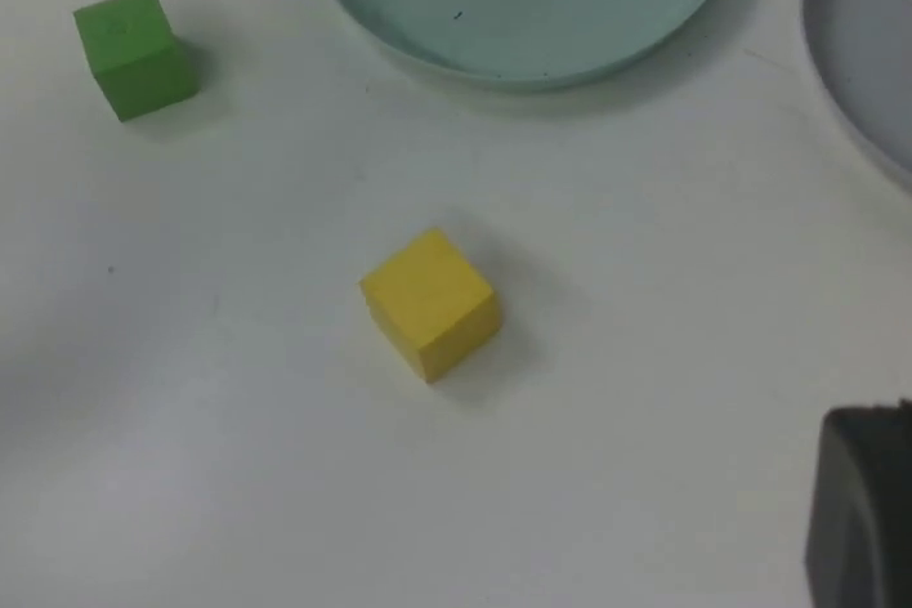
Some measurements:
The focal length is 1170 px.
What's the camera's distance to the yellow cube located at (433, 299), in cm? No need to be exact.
41 centimeters.

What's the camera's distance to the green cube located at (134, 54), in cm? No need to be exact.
47 centimeters.

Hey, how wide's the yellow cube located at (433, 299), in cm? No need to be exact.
4 centimeters.

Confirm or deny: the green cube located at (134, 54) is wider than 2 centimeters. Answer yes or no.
Yes.

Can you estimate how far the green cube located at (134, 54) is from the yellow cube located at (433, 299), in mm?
165 millimeters.

